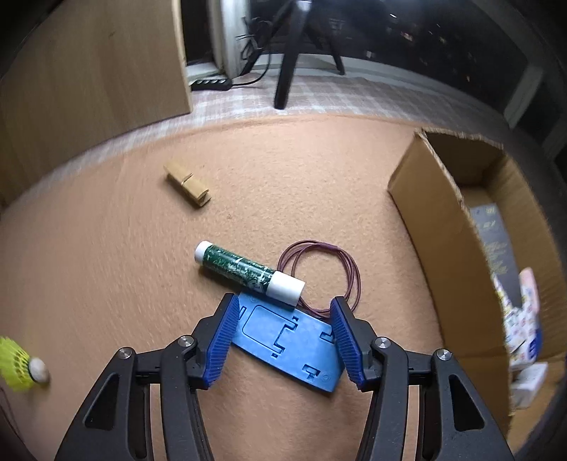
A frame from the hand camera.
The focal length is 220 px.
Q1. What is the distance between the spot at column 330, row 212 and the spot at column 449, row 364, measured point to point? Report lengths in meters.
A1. 0.127 m

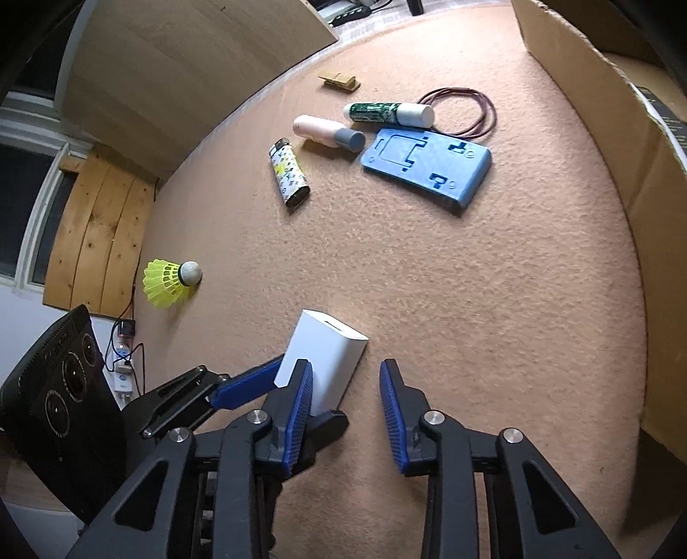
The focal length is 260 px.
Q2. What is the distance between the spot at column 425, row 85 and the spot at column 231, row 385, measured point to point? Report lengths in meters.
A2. 0.237 m

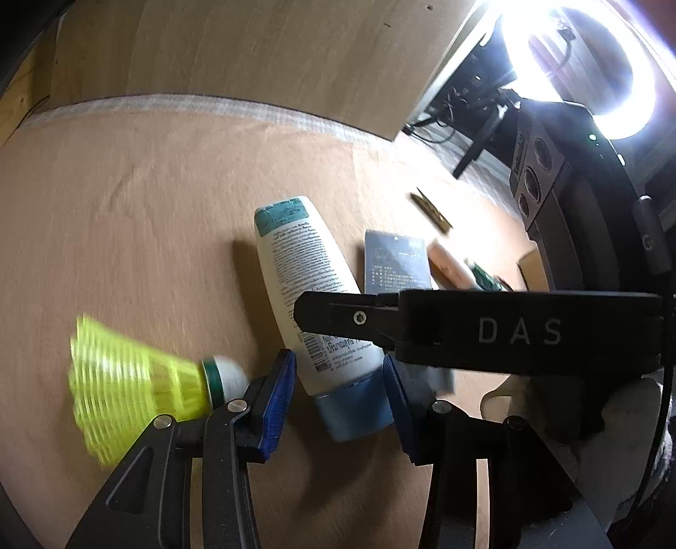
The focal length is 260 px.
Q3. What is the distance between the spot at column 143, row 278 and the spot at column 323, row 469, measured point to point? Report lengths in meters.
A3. 0.147 m

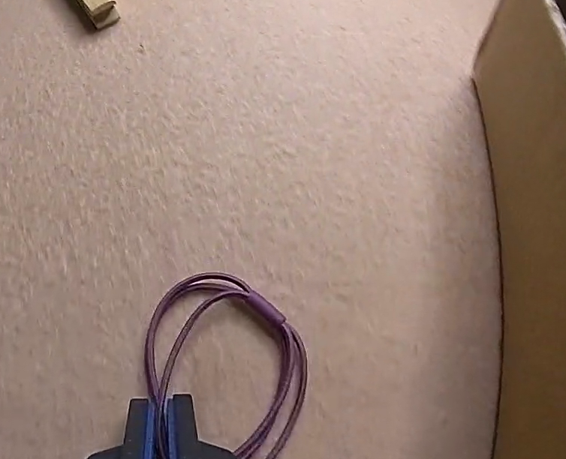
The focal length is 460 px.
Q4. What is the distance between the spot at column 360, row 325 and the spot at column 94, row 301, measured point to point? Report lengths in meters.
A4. 0.080 m

